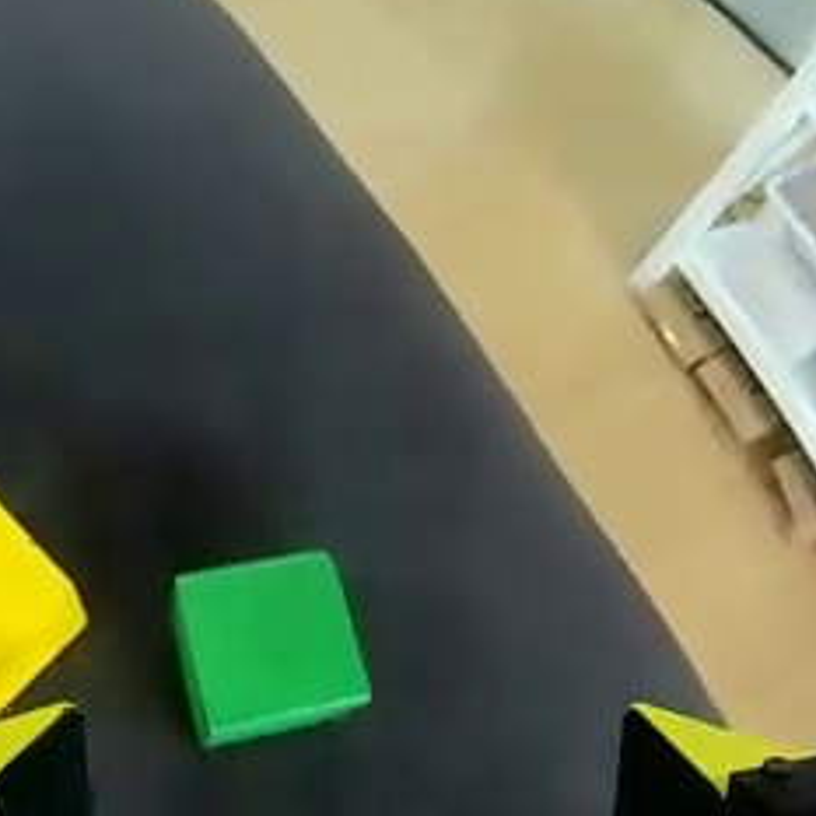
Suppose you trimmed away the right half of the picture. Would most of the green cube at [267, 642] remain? yes
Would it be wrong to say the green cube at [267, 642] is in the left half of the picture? no
